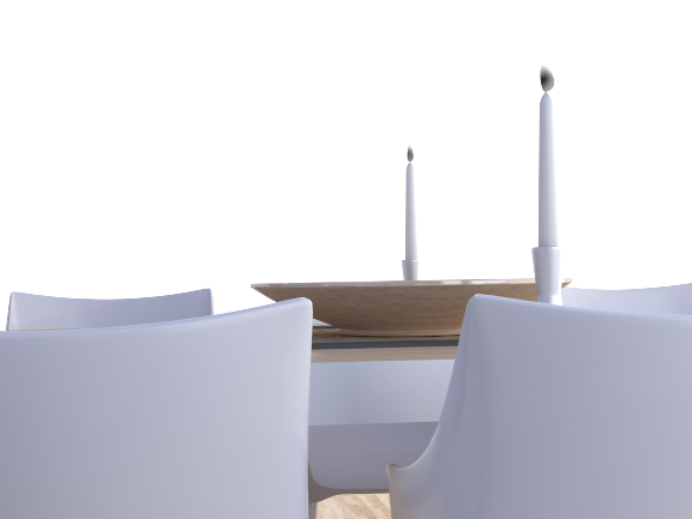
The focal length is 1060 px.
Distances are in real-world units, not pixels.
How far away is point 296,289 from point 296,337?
0.61m

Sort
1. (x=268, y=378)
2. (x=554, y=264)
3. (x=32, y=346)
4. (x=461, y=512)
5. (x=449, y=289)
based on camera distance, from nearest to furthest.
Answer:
1. (x=32, y=346)
2. (x=268, y=378)
3. (x=461, y=512)
4. (x=554, y=264)
5. (x=449, y=289)

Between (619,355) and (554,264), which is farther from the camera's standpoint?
(554,264)

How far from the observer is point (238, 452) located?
87cm

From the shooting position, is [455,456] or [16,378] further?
[455,456]

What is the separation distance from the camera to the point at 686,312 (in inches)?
99.8

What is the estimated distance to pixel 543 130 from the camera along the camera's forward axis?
131cm

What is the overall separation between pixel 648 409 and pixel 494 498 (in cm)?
15

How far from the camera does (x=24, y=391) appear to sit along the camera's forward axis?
0.80m

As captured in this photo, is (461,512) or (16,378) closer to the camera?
(16,378)

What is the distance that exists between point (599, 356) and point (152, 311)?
161 centimetres

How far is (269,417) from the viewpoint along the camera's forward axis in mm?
881

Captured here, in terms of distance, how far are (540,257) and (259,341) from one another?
21.0 inches

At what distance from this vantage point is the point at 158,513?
2.77ft

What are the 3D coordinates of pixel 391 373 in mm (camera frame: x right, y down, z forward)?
(49, 123, 1144)

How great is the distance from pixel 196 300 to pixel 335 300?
923 mm

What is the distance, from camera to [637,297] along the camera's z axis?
255 cm

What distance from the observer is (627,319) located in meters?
0.88

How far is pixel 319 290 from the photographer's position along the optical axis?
57.8 inches

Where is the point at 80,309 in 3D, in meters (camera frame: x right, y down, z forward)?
(-0.59, 0.11, 2.34)

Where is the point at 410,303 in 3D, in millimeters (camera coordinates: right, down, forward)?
(88, 61, 1461)

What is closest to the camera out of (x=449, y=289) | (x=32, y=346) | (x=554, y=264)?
(x=32, y=346)

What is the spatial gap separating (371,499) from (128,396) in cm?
316
